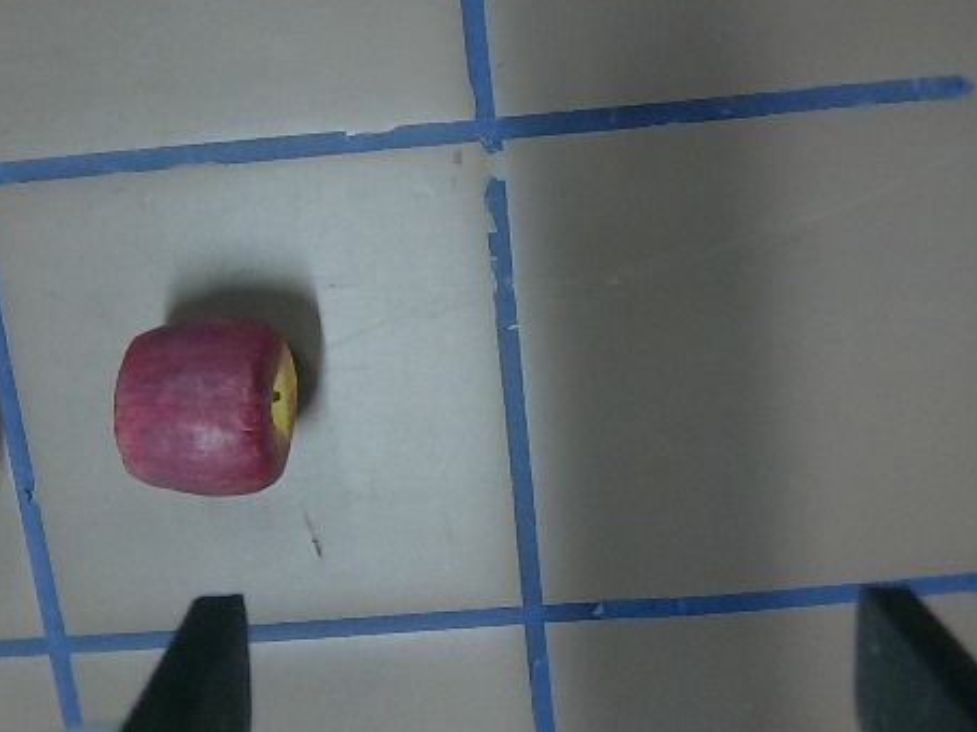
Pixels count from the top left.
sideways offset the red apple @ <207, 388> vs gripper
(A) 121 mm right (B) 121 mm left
(B) 121 mm left
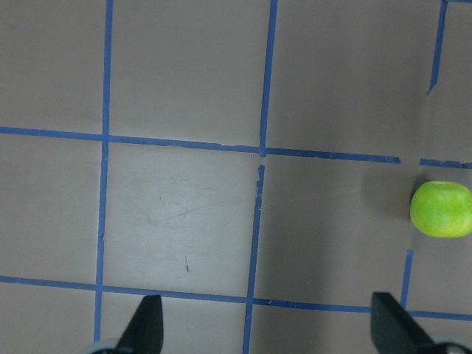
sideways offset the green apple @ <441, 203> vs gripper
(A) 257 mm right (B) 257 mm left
(A) 257 mm right
